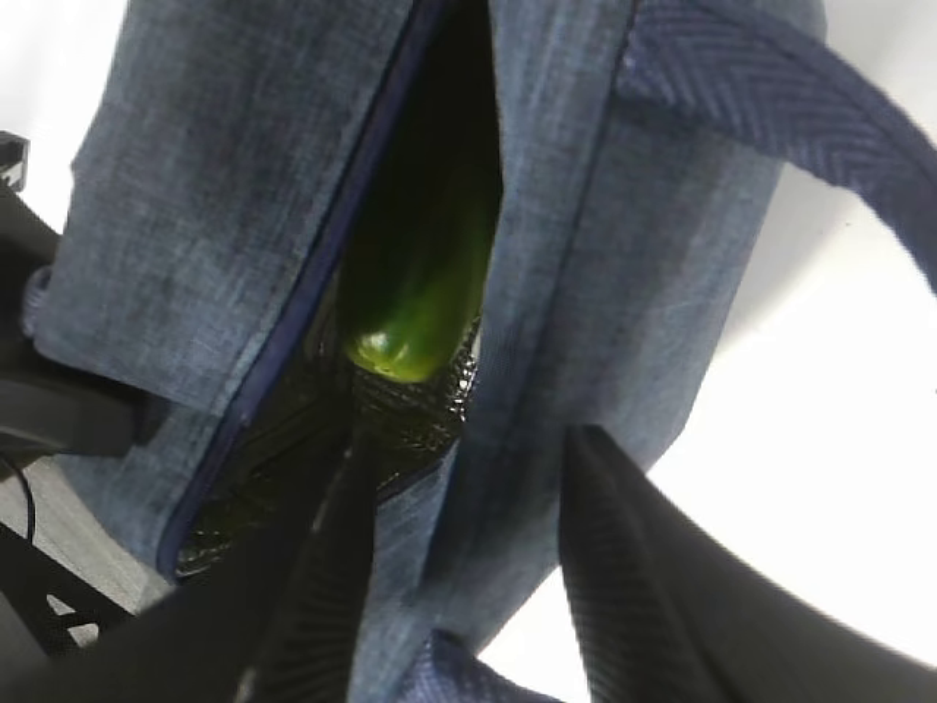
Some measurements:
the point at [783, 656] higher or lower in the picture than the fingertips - Lower.
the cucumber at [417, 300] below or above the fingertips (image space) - Above.
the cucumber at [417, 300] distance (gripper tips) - 3.9 in.
